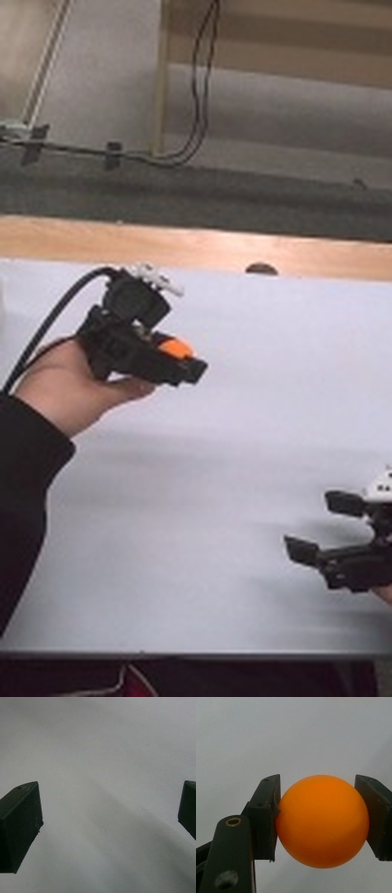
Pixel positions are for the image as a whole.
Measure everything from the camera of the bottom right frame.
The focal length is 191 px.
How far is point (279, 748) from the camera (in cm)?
25.5
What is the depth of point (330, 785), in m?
0.088
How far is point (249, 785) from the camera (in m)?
0.228
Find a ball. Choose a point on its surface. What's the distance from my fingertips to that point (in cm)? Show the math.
Where the fingertips would meet: pixel (315, 791), depth ≈ 11.2 cm
Ball: pixel (322, 819), depth ≈ 7.9 cm
Ahead = object depth - fingertip depth = 7.9 - 11.2 = -3.3 cm
Right of the fingertips ≈ 0.0 cm
Down from the fingertips ≈ 1.1 cm
Distance = sqrt(ahead^2 + right^2 + down^2) = sqrt((-3.3)^2 + 0.0^2 + 1.1^2) = 3.5 cm
